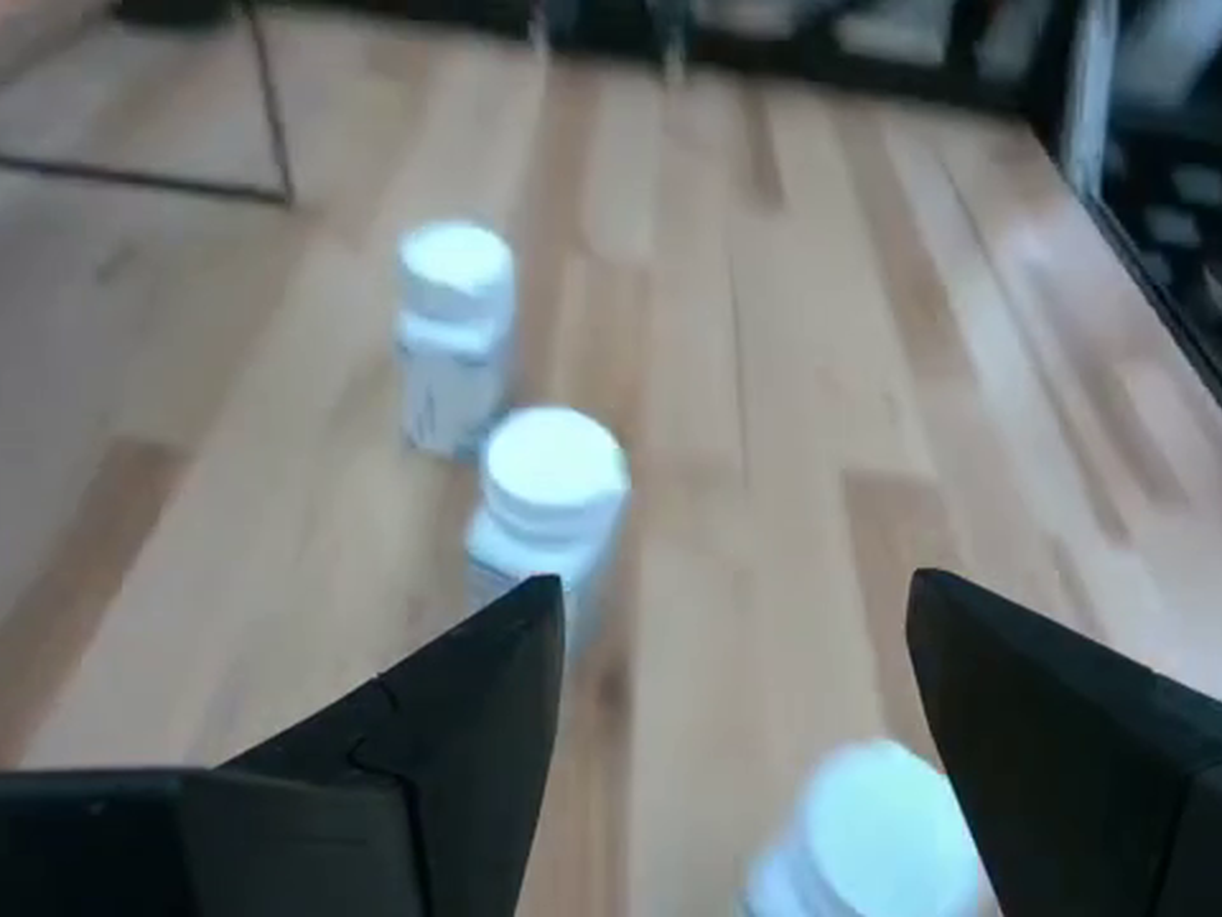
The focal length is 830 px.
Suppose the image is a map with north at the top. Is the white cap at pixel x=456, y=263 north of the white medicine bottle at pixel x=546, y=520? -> Yes.
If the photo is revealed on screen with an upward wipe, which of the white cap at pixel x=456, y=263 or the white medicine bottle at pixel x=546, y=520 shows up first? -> The white medicine bottle.
